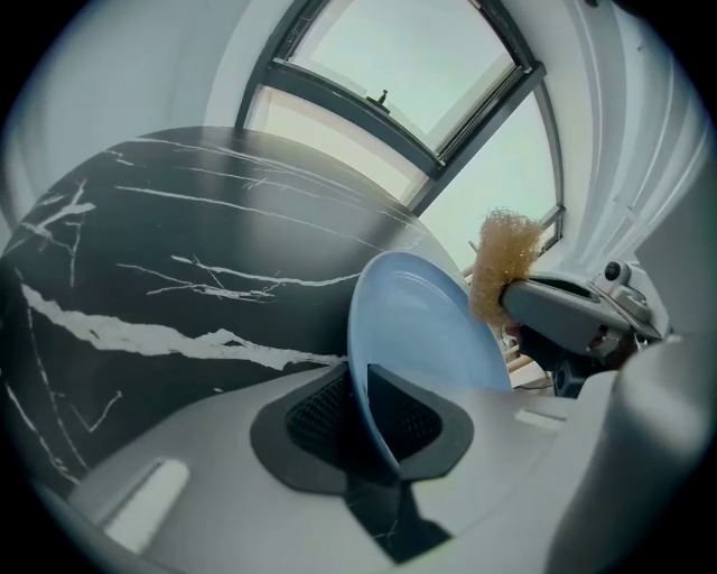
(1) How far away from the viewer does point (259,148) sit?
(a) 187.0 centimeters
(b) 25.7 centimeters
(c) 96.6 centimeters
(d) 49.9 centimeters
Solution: b
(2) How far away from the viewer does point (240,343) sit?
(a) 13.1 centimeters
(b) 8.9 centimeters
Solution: b
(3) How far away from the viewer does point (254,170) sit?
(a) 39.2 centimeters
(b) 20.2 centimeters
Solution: b
